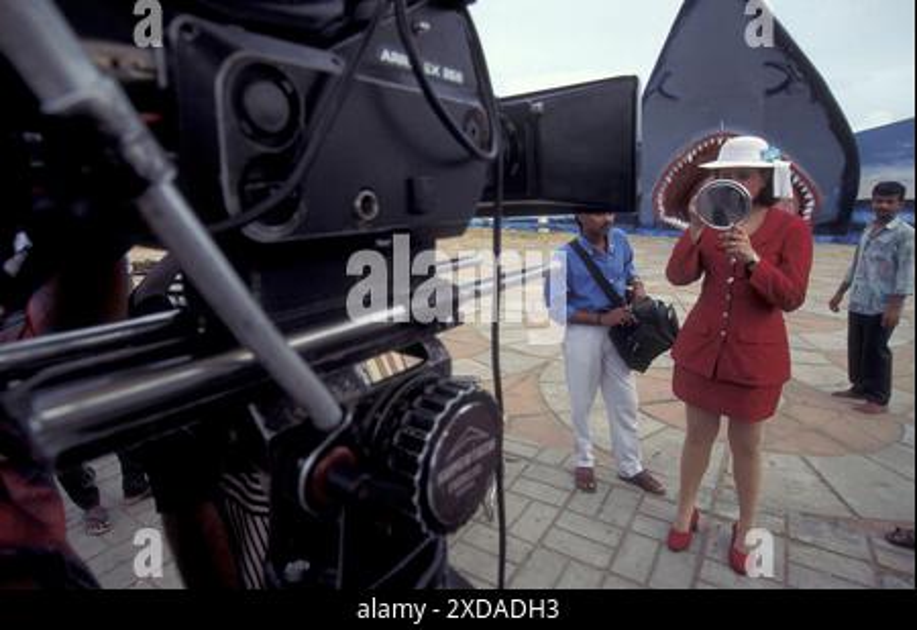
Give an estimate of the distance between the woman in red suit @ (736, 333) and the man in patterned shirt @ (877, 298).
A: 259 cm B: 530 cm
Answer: A
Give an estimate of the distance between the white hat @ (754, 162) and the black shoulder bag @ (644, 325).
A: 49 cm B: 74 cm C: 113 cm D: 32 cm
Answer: C
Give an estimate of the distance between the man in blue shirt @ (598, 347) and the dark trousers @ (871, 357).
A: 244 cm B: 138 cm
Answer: A
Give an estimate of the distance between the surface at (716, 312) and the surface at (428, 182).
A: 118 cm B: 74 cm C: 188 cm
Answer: C
